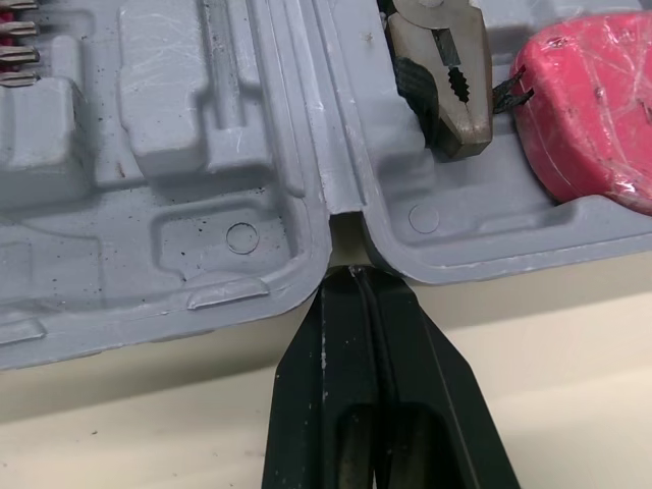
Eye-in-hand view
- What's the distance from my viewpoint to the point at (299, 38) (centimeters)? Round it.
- Roughly 10 cm from the viewpoint.
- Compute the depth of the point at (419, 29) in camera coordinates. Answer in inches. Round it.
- About 4 in.
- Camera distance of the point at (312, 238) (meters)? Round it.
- The point at (312, 238) sits about 0.08 m away.
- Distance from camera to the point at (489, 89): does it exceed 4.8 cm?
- Yes.
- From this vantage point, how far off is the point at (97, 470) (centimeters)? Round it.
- About 9 cm from the camera.
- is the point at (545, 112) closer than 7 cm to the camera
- No.
